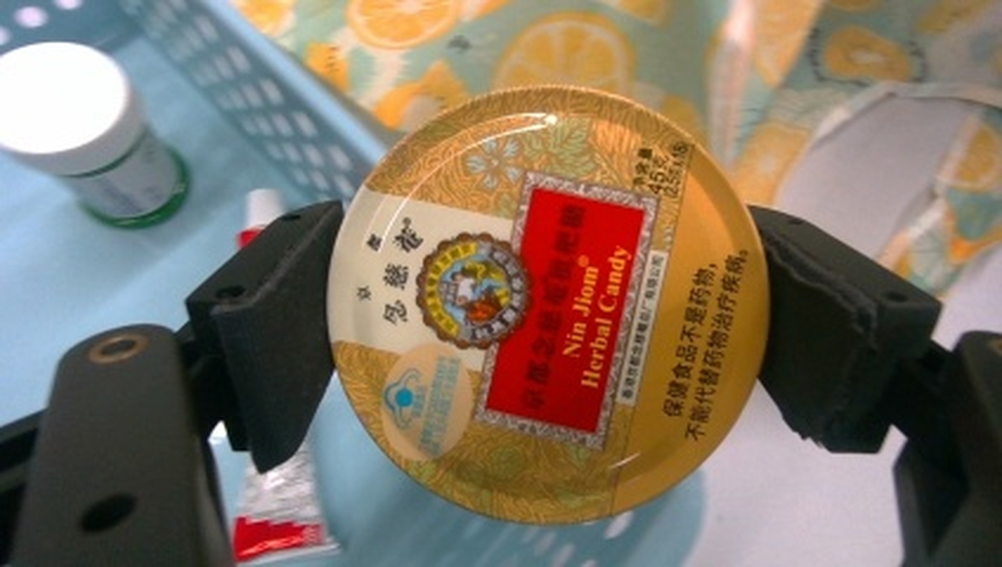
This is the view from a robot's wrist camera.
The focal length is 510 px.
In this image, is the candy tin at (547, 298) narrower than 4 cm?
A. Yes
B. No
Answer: B. No
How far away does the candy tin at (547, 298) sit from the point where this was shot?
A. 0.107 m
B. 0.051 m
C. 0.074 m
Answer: C. 0.074 m
